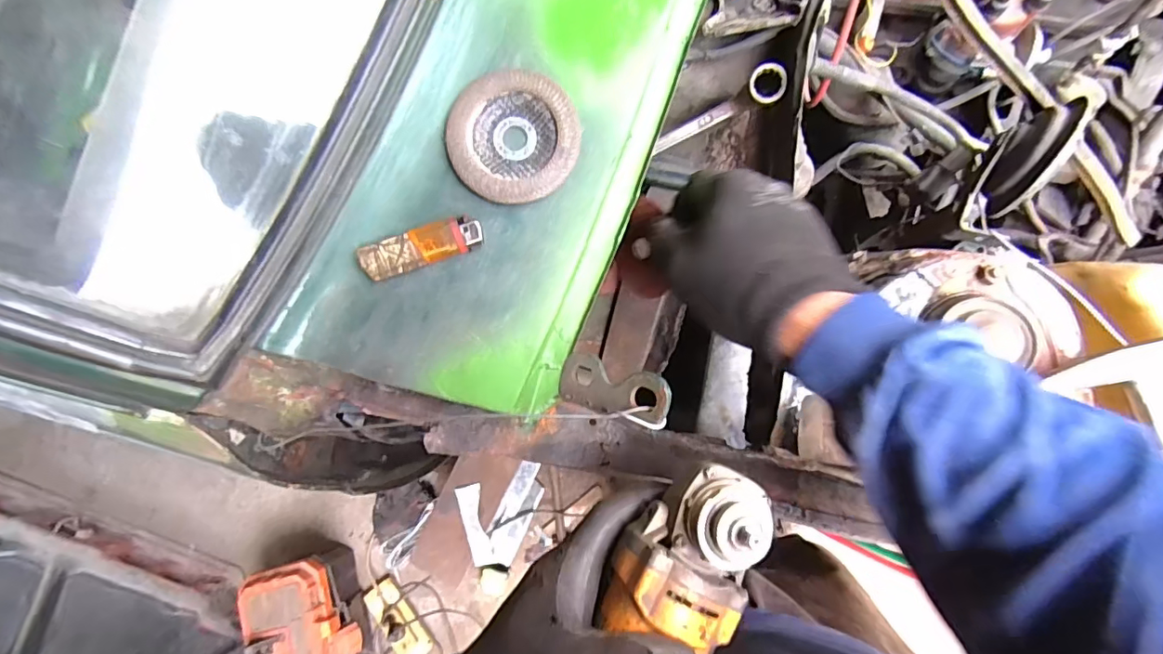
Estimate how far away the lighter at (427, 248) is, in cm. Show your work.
Endpoints: (360, 268), (481, 225)
True size ~ 8.3 cm
Apparent size = sqrt((481 - 360)**2 + (268 - 225)**2) = 128 px
Focal length ~ 520 px
Depth = focal length * true size / apparent size = 520 * 8.3 / 128 = 33.7 cm
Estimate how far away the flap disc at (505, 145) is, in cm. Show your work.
Endpoints: (444, 137), (581, 137)
True size ~ 8.9 cm
Apparent size = 581 - 444 = 137 px
Depth = focal length * true size / apparent size = 520 * 8.9 / 137 = 33.8 cm
